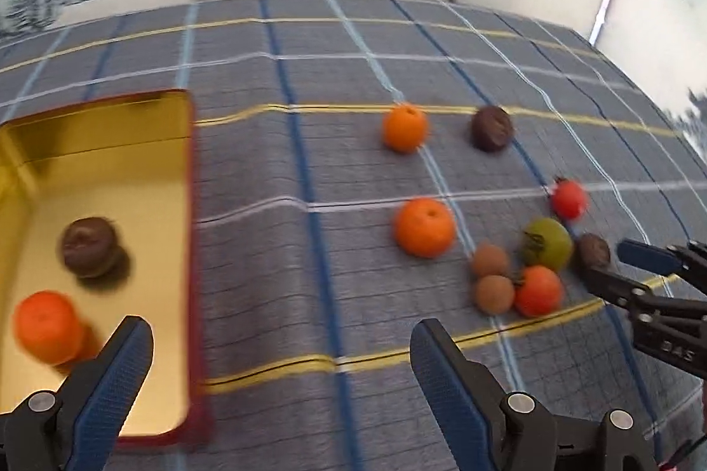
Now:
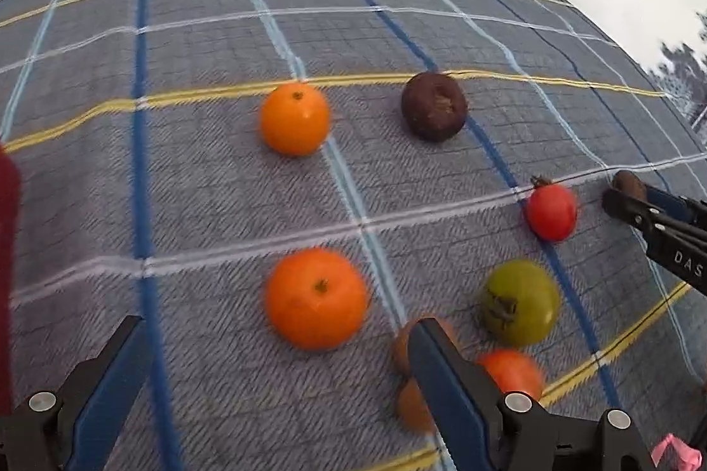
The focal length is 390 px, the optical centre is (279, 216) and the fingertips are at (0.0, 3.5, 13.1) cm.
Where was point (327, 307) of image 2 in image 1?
[435, 225]
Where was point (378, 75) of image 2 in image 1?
[453, 107]
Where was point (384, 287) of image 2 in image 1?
[462, 232]
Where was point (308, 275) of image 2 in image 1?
[422, 207]
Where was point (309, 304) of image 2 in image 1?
[424, 222]
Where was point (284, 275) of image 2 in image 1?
[407, 207]
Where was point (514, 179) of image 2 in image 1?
[544, 181]
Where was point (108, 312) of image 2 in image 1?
[296, 226]
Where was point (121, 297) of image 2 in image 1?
[301, 220]
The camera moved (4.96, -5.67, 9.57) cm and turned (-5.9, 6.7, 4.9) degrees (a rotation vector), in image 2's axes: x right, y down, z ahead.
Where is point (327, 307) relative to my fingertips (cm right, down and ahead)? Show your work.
Same point in image 1: (435, 225)
Lens distortion: small
Corrected for the turn = (435, 225) rotated by (5.9, -6.7, -4.9) degrees = (383, 174)
Parallax in y = 174 − 307 = -133 px
Pixels from centre = 174 − 216 = -42 px
Depth = (focal length × move down − pixels from centre × move ahead) / parallax = (390 × (-5.67) − (-42) × 9.57) / (-133) = (-2211.3 − (-401.94)) / (-133) = -1809.36 / (-133) = 13.6 cm
Right of the camera = (x − centre x) × depth / focal length = (327 − 279) × 13.6 / 390 = 1.7 cm
Down from the camera = (y − centre y) × depth / focal length = (307 − 216) × 13.6 / 390 = 3.2 cm
From the fingertips = (right, down, depth) − fingertips = (1.7, 3.2, 13.6) − (0.0, 3.5, 13.1) = (1.7, -0.3, 0.5) cm
Would closing now pinch that exact spot? maybe
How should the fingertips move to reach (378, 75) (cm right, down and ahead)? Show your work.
Same point in image 1: (453, 107)
Lens distortion: too large to triangulate
Depth by eye ≈ 25.4 cm
Right of the camera ≈ 6.9 cm
Down from the camera ≈ -9.8 cm
From the fingertips = (right, down, depth) − fingertips = (6.9, -9.8, 25.4) − (0.0, 3.5, 13.1) = (6.9, -13.3, 12.3) cm
Would closing now pinch that exact spot? no
